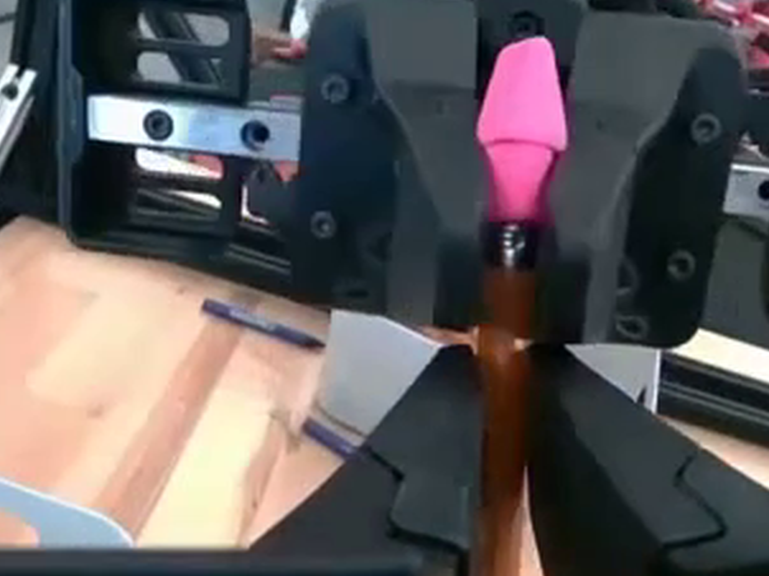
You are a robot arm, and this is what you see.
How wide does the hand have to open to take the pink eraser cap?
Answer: 1.2 cm.
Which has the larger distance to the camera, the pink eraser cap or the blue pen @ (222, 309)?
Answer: The blue pen.
